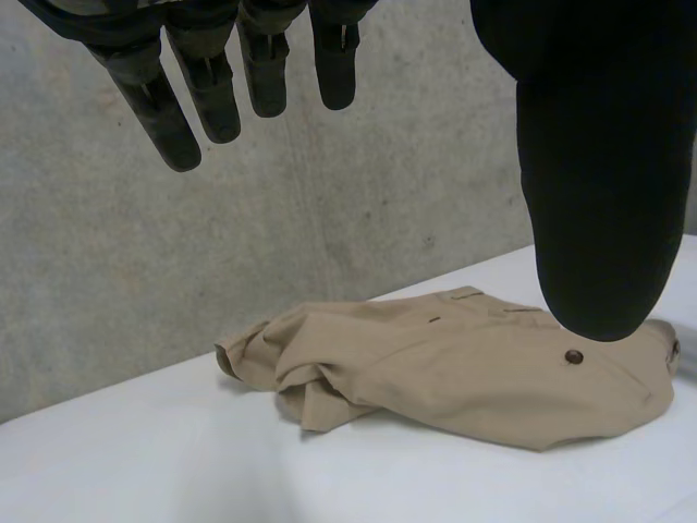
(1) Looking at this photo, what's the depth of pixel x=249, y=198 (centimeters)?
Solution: Approximately 68.9 centimeters
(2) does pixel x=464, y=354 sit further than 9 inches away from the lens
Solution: Yes
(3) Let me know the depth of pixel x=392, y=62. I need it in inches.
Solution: Approximately 28.5 inches
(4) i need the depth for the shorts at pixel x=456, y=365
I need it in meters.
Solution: Approximately 0.437 meters
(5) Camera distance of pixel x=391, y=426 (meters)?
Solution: Approximately 0.460 meters
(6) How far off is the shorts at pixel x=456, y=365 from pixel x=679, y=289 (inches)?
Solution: Approximately 15.4 inches
